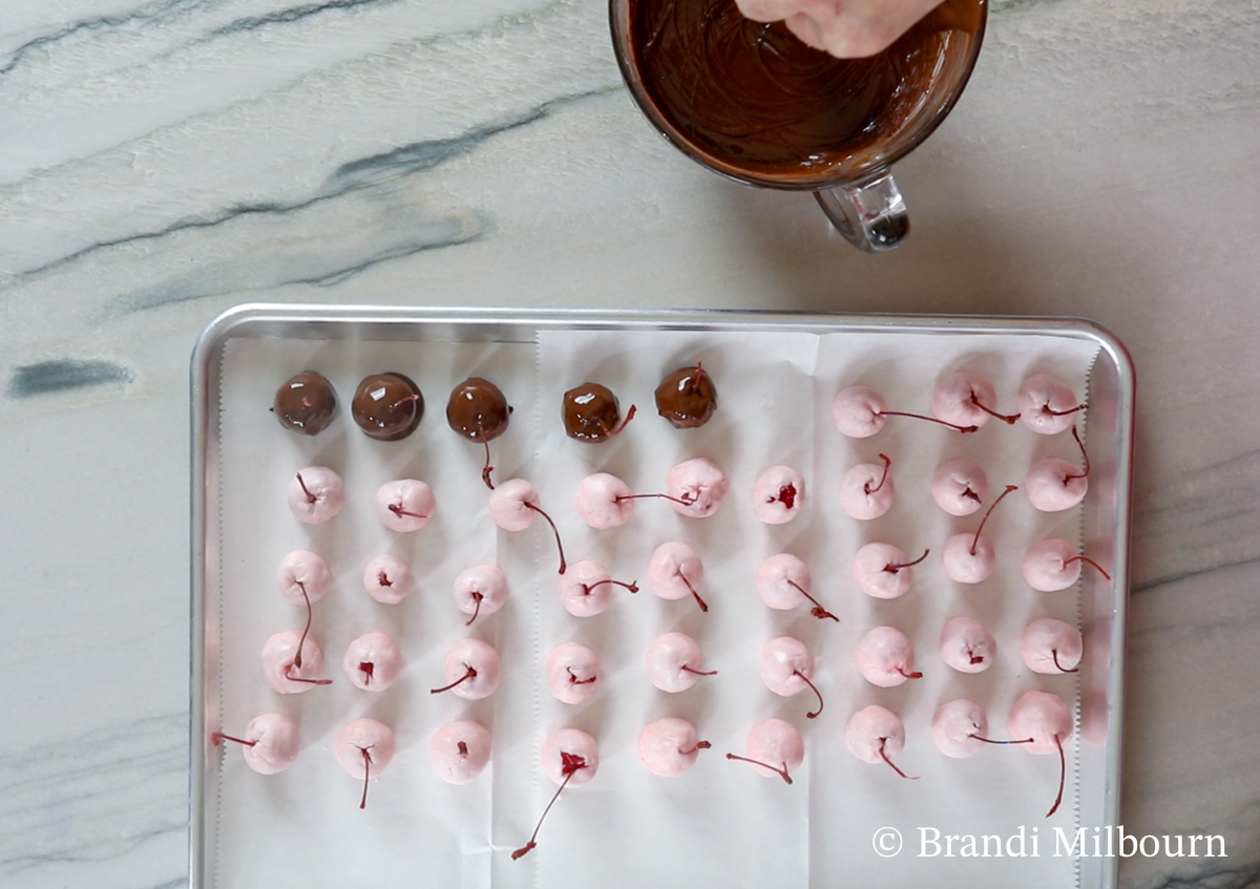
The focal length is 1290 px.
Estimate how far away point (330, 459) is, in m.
0.469
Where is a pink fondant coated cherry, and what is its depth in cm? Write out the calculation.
Location: (266, 743)
Edges: (210, 741), (300, 744)
Size in the image = √((300 - 210)² + (744 - 741)²) = 90 px
Real size ≈ 3.2 cm
Depth = focal length × real size / size in the image = 1290 × 3.2 / 90 = 45.9 cm
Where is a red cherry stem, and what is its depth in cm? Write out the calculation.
Location: (928, 420)
Edges: (877, 411), (978, 428)
Size in the image = √((978 - 877)² + (428 - 411)²) = 102 px
Real size ≈ 3.6 cm
Depth = focal length × real size / size in the image = 1290 × 3.6 / 102 = 45.5 cm
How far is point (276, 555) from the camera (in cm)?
46.7
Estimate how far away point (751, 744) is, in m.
0.467
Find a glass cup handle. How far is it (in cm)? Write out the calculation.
Location: (867, 212)
Edges: (815, 191), (908, 229)
Size in the image = √((908 - 815)² + (229 - 191)²) = 100 px
Real size ≈ 3.2 cm
Depth = focal length × real size / size in the image = 1290 × 3.2 / 100 = 41.3 cm
